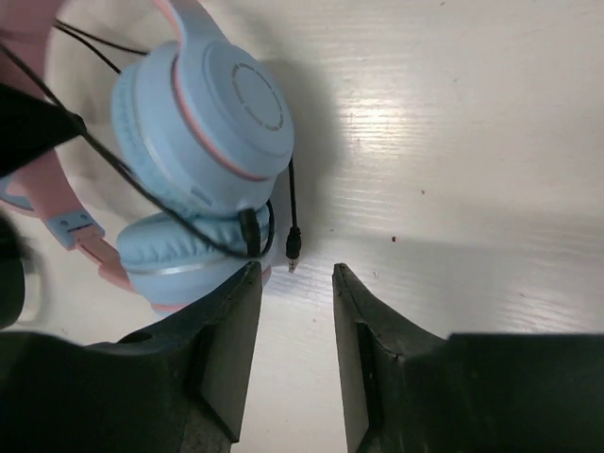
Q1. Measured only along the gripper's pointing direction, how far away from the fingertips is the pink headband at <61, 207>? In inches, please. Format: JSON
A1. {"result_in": 3.4}

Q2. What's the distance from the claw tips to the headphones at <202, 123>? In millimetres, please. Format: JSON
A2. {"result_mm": 70}

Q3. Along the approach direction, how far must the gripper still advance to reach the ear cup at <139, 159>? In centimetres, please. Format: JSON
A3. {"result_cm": 3.8}

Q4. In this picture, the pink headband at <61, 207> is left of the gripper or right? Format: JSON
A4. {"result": "left"}

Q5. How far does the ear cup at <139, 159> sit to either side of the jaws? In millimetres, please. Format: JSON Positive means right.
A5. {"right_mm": -66}

